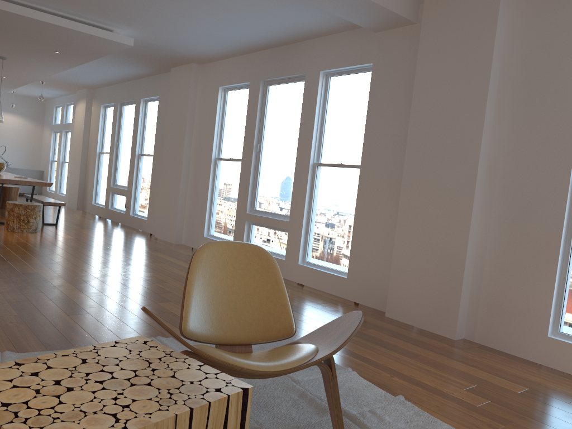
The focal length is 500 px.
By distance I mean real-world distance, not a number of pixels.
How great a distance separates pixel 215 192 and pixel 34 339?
4.31 metres

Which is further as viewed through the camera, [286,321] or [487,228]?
[487,228]

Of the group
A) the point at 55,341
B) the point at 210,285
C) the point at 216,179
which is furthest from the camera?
the point at 216,179

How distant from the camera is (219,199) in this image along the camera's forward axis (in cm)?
696

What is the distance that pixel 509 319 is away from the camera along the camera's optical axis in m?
3.69

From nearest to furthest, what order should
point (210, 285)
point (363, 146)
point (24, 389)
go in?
1. point (24, 389)
2. point (210, 285)
3. point (363, 146)

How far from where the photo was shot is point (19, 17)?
5.28 metres

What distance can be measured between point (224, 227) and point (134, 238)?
1.68m

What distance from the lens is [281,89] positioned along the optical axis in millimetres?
6009

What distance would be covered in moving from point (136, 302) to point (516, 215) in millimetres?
2999

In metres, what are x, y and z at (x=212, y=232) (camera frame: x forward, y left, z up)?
(7.06, 1.05, -0.25)

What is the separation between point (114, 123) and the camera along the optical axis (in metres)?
9.94

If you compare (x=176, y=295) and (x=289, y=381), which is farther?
(x=176, y=295)

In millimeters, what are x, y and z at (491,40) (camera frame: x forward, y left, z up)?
(3765, -1560, 1323)

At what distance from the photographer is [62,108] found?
12711 mm

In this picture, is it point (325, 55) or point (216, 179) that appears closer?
point (325, 55)

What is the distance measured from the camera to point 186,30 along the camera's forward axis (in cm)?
572

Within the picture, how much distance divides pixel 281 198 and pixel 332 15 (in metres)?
2.13

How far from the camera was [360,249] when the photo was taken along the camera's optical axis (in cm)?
483

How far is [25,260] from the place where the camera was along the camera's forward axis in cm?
509

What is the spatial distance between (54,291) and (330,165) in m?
2.91

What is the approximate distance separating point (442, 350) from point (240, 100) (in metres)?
4.43

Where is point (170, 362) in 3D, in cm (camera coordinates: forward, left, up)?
(140, 33, -42)
